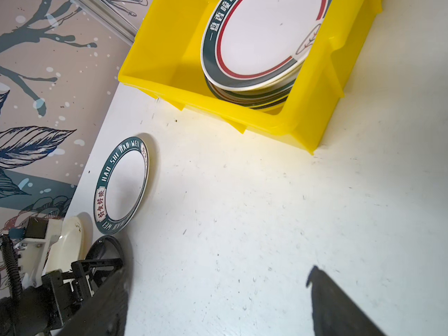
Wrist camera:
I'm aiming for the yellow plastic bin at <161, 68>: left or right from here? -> left
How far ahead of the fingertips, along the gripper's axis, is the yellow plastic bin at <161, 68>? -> 16.5 inches
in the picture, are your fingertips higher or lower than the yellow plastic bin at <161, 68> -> lower
